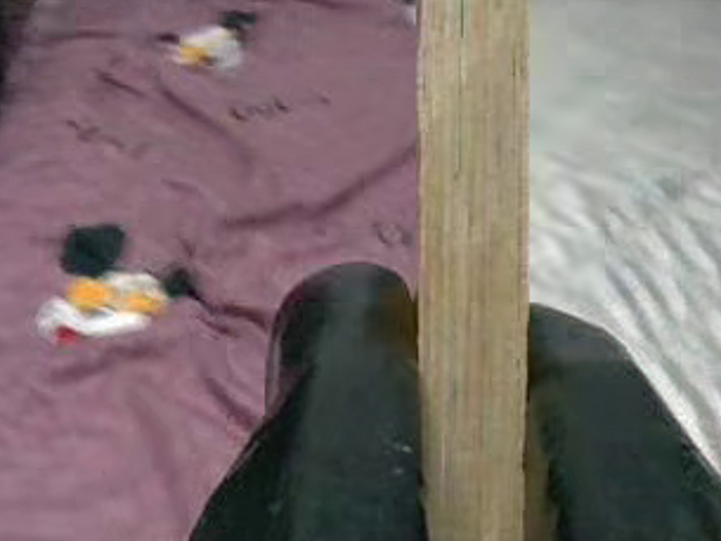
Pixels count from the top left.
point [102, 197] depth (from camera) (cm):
75.0
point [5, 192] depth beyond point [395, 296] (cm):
68.2
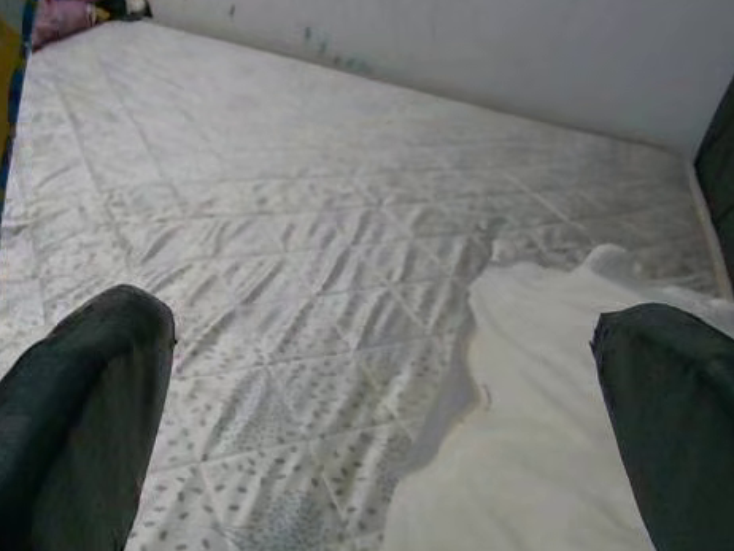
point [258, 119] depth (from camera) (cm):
112.0
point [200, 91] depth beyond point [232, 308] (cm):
50.0
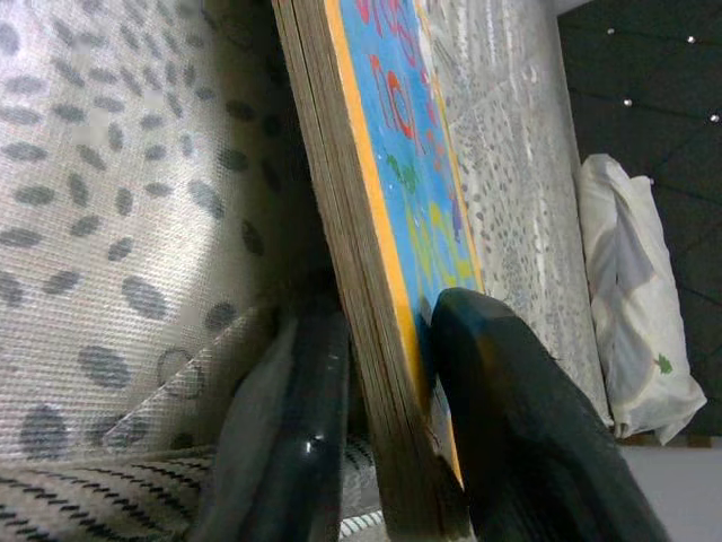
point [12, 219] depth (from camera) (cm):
6.8
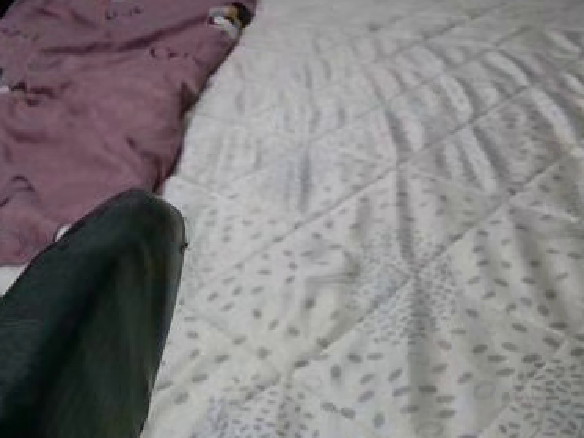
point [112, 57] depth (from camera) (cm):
74.3
